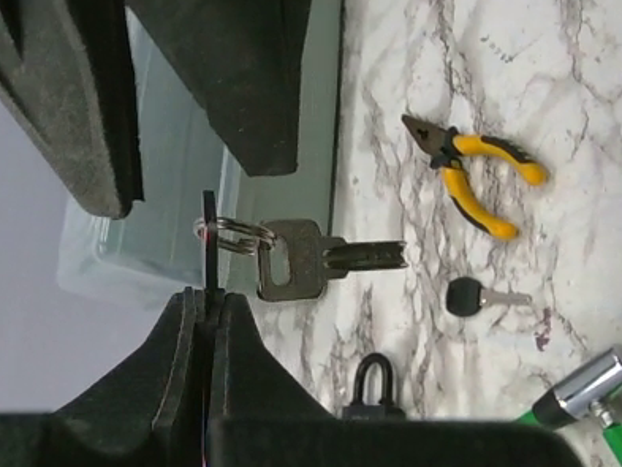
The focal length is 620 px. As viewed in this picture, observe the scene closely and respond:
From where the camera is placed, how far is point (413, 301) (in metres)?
0.47

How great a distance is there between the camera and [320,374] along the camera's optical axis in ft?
1.83

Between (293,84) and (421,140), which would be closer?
(293,84)

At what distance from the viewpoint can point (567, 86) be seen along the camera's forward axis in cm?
39.7

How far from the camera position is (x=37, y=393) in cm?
68.6

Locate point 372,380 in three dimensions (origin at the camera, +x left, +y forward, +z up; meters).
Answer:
(-0.047, 0.493, -0.115)

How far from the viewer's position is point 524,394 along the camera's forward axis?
14.80 inches

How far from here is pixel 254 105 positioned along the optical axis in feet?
0.49

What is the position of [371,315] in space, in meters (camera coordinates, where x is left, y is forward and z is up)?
(-0.048, 0.512, -0.067)

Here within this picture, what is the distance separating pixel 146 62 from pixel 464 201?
290 mm

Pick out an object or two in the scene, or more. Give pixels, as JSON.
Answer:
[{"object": "ring", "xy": [247, 231]}]

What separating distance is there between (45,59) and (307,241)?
0.07 meters

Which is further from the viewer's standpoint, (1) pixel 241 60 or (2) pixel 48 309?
(2) pixel 48 309

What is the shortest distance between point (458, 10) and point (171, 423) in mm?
486

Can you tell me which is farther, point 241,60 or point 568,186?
point 568,186

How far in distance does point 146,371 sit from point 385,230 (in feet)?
1.43

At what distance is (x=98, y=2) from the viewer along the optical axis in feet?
0.33

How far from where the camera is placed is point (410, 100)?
1.733 ft
